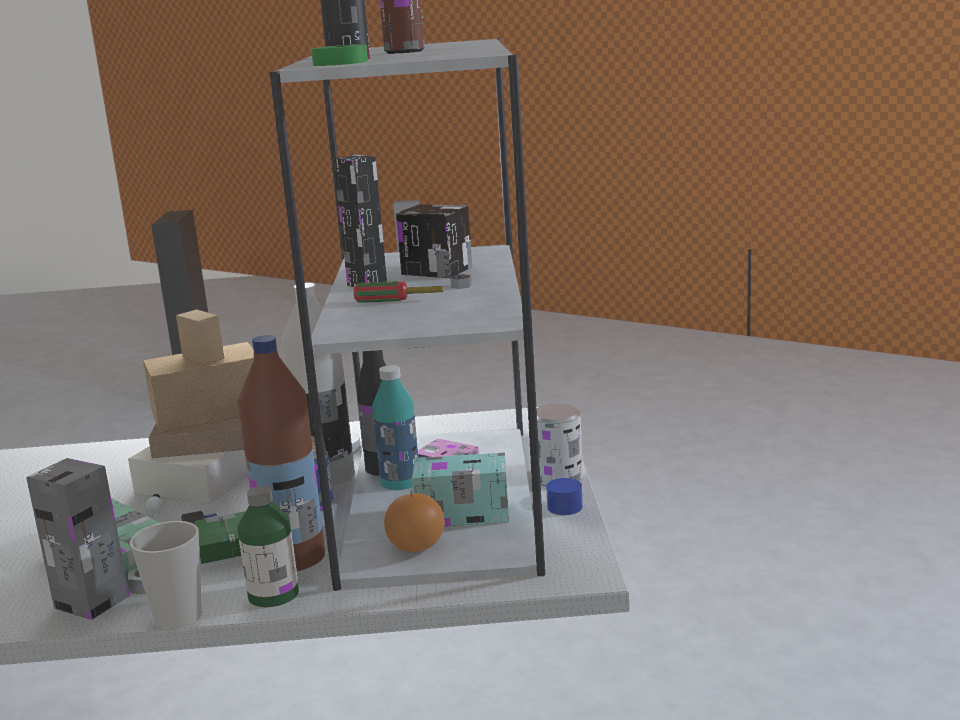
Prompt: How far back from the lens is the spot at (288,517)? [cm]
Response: Approximately 138 cm.

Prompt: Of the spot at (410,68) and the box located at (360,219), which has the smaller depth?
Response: The spot at (410,68) is nearer.

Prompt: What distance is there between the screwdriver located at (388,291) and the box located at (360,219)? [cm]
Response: Estimated: 12 cm.

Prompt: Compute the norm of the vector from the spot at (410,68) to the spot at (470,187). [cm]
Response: They're about 380 cm apart.

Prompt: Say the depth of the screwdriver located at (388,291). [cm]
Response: Estimated at 145 cm.

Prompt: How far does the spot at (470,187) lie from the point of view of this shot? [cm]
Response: It's roughly 498 cm from the lens.

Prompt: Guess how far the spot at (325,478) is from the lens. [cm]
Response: Somewhere near 136 cm.

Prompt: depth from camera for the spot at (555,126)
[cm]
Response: Roughly 463 cm.

